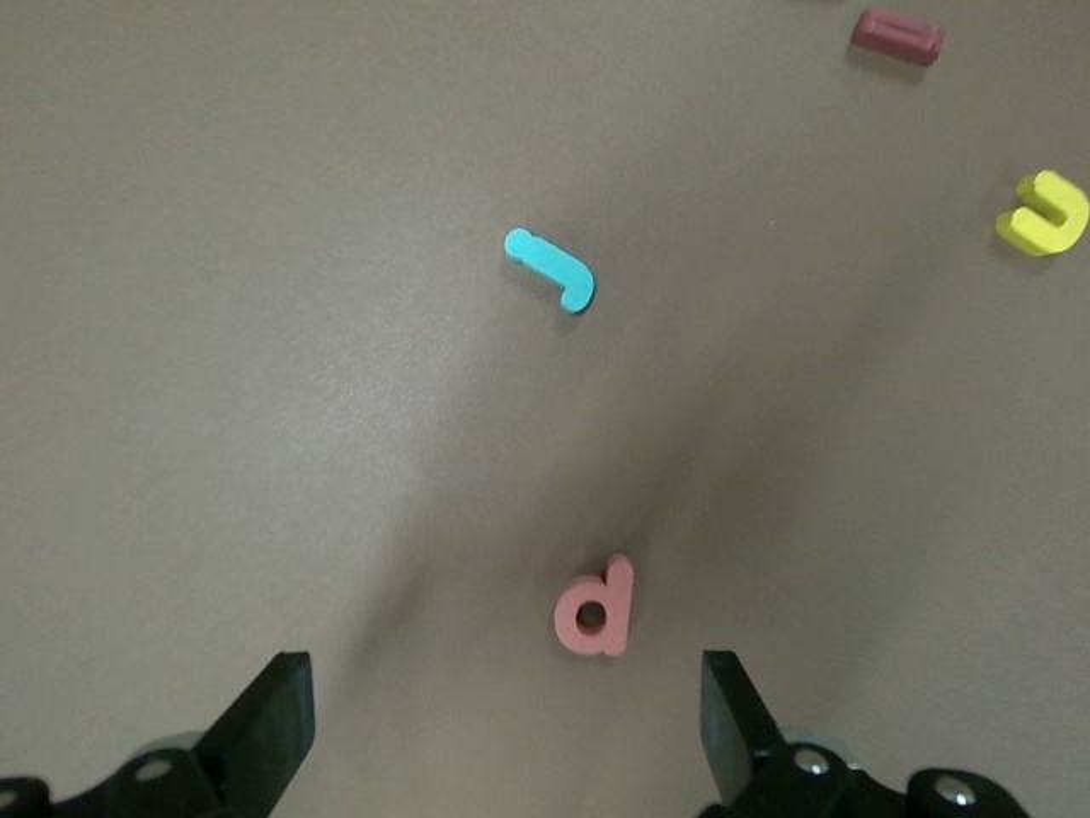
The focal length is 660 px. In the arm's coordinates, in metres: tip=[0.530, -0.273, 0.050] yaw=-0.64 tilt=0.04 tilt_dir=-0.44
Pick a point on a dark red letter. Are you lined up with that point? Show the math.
Dark red letter: pixel (898, 33)
Where the gripper would land: (512, 585)
Offset right in the image ≈ 0.132 m
Offset up in the image ≈ 0.182 m
Image right, in the arm's axes = (cos(yaw), sin(yaw)) = (cos(-0.64), sin(-0.64)) = (0.802, -0.597)
Image up, in the arm's axes = (-sin(yaw), cos(yaw)) = (0.597, 0.802)
Move = offset right * image right + offset up * image up = 0.132 * (0.802, -0.597) + 0.182 * (0.597, 0.802) = (0.215, 0.067) m
New position = tip + move = (0.530, -0.273) + (0.215, 0.067) = (0.745, -0.206) m
Distance to move = sqrt(0.215^2 + 0.067^2) = 0.225 m
Lined up (within 0.02 m)? 0.225 >= 0.02, so no
